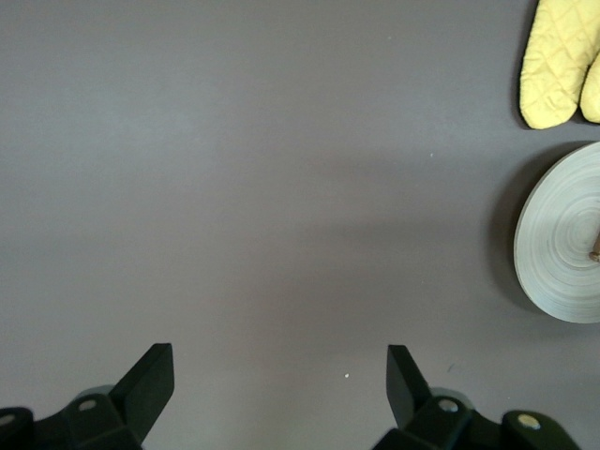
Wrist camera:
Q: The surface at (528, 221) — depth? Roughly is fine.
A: Roughly 561 mm
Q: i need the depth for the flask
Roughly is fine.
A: No flask in view, so I can't say.
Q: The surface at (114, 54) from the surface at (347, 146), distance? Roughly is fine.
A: Roughly 342 mm
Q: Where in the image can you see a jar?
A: I can't find the jar in this picture.
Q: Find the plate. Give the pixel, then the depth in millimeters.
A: (562, 244), 596 mm
